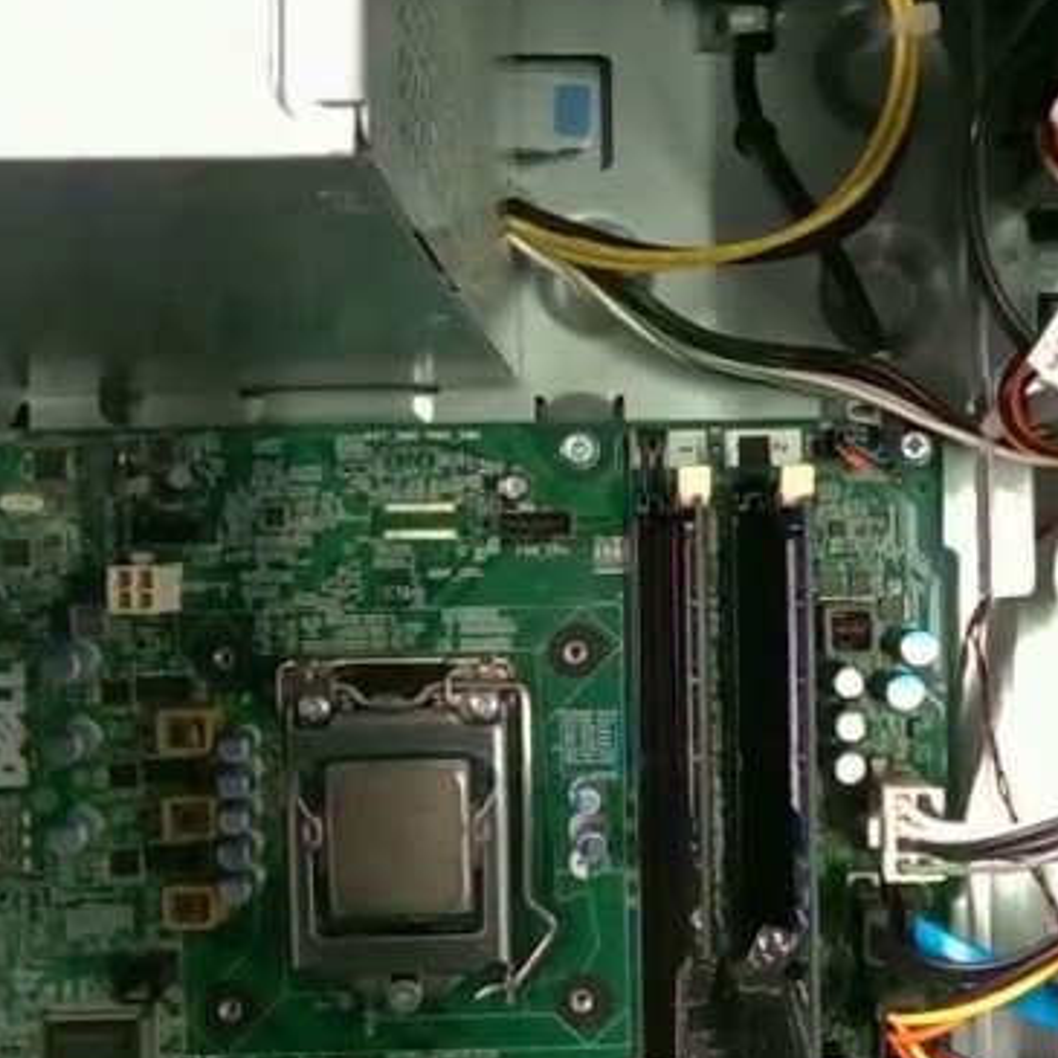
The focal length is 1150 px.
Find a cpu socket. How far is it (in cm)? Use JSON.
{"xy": [410, 749], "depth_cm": 24.0}
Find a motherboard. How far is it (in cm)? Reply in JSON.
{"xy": [317, 778], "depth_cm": 23.9}
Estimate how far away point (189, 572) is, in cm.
24.4
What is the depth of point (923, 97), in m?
0.260
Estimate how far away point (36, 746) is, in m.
0.242
